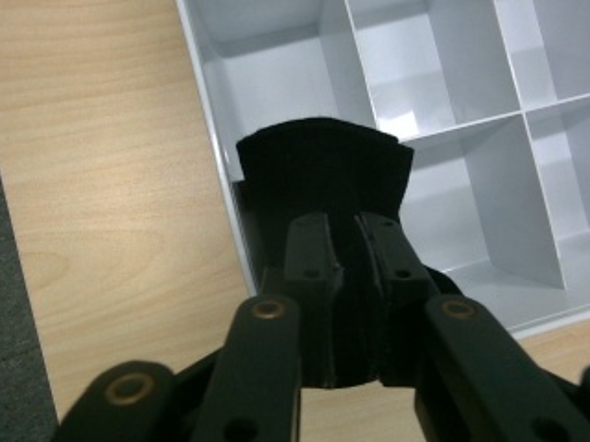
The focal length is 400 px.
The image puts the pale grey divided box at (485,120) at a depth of 16 centimetres.
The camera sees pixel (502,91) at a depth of 17 centimetres.
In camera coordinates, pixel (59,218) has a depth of 20 centimetres.
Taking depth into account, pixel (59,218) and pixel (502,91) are 22 centimetres apart.
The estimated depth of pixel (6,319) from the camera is 85 centimetres.
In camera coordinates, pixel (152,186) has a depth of 21 centimetres.
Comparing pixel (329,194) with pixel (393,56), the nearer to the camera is pixel (329,194).
